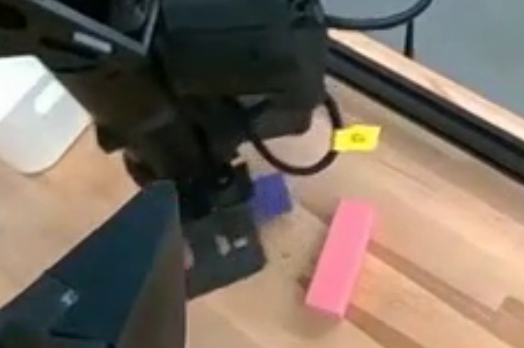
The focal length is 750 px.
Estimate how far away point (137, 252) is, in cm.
8.1
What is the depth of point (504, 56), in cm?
159.7
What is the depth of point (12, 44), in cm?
30.6
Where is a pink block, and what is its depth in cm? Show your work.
Location: (340, 263)
Opposite edges: (323, 311), (359, 202)
Size in pixels = sqrt((359 - 323)^2 + (311 - 202)^2) = 115 px
True size ≈ 7.4 cm
Depth = focal length * true size / size in pixels = 750 * 7.4 / 115 = 48.3 cm
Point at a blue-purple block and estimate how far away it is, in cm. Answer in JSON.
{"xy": [273, 197], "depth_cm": 50.5}
